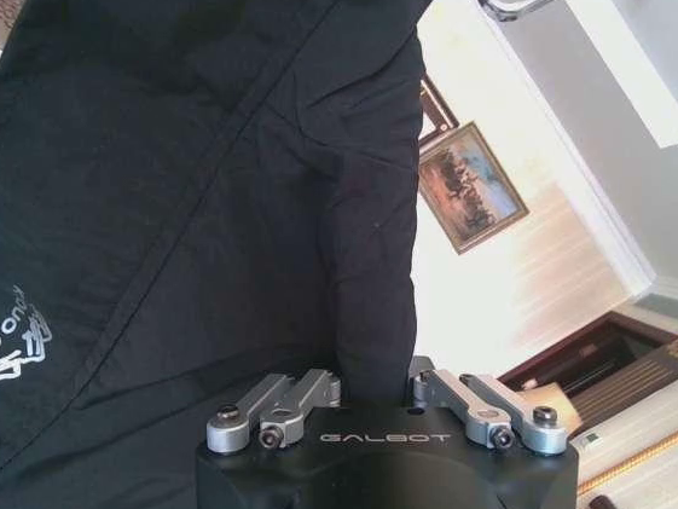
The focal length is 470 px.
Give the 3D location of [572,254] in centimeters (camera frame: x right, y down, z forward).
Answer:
(177.1, 0.0, 355.3)

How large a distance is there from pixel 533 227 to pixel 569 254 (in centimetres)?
34.1

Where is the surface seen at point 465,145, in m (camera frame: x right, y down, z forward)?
(0.960, -0.824, 3.567)

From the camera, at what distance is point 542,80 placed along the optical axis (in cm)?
333.5

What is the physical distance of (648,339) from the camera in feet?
9.60

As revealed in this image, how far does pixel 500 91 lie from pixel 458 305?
165.4cm

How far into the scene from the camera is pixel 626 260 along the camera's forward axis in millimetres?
3515

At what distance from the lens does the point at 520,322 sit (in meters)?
3.62

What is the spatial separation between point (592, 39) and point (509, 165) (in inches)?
45.74

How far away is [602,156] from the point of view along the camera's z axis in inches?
125.41

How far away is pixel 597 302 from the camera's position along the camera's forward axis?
11.662 ft

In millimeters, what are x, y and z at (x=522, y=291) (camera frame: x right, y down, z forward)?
(1411, 288, 3607)

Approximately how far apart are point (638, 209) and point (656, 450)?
1748 millimetres

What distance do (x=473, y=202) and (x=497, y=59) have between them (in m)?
1.08

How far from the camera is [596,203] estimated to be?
3.51 m

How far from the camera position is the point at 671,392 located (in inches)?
90.83

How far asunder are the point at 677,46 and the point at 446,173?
5.407ft

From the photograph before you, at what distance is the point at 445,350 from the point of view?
145.40 inches
